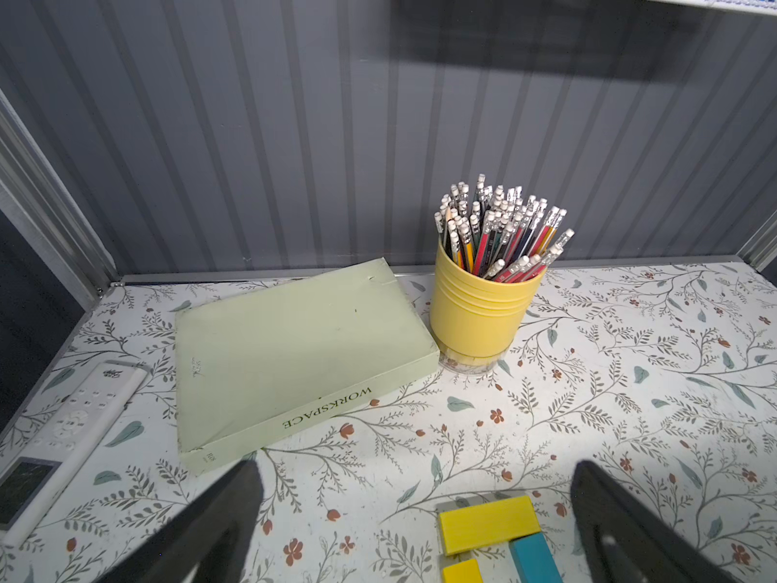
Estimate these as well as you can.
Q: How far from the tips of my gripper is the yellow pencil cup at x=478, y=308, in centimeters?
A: 24.5 centimeters.
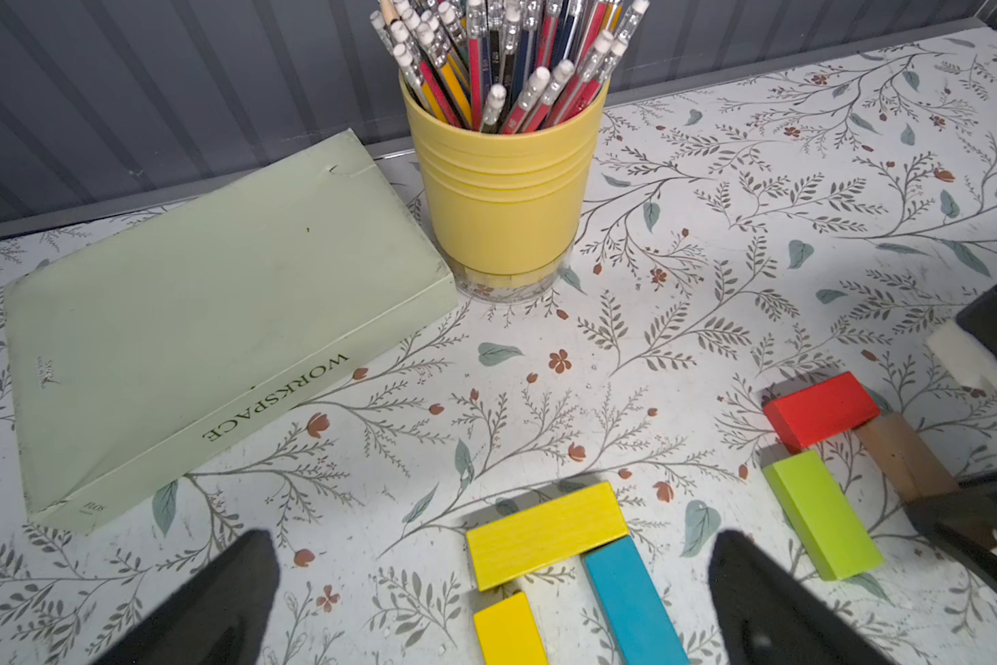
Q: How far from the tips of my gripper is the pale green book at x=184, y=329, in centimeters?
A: 29.4 centimeters.
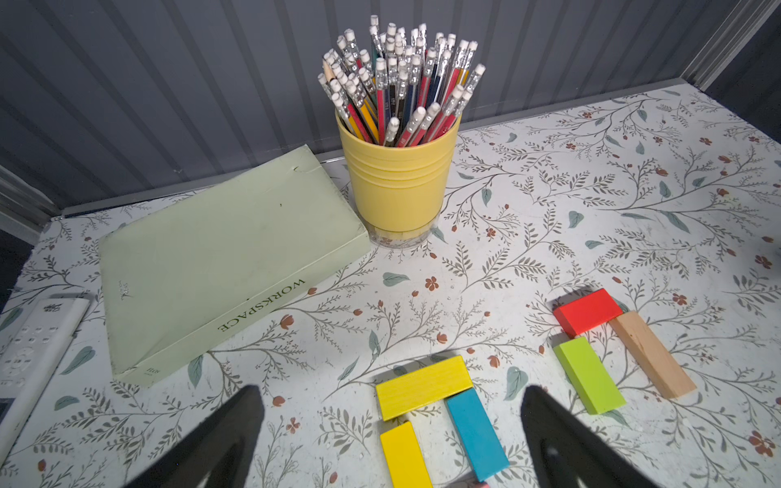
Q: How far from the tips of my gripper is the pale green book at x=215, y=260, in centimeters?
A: 29.0 centimeters.
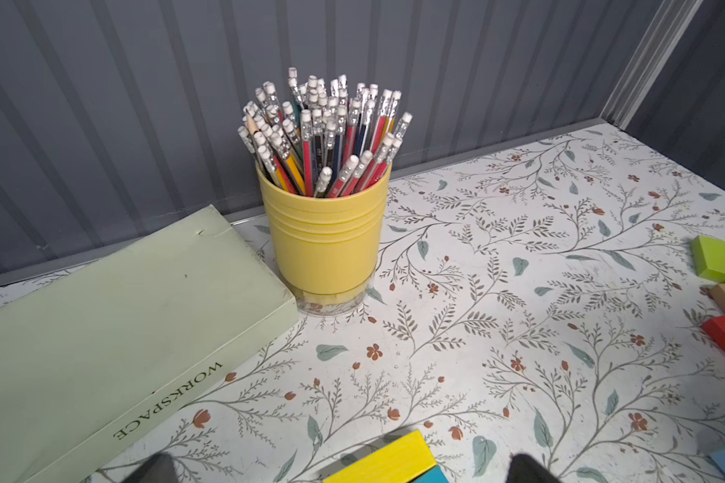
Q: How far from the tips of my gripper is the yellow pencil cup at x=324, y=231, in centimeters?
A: 20.4 centimeters.
